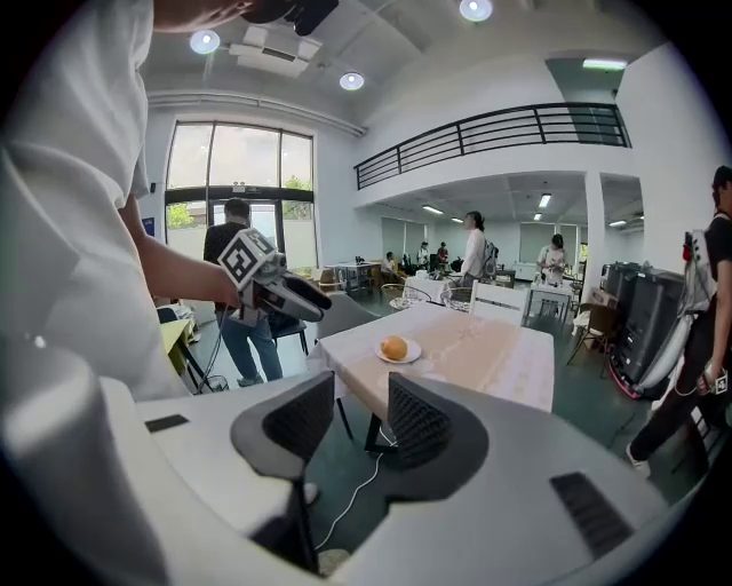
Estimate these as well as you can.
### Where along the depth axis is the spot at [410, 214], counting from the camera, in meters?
6.50 metres

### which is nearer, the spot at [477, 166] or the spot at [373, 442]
the spot at [373, 442]

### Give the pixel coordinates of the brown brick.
no brown brick visible

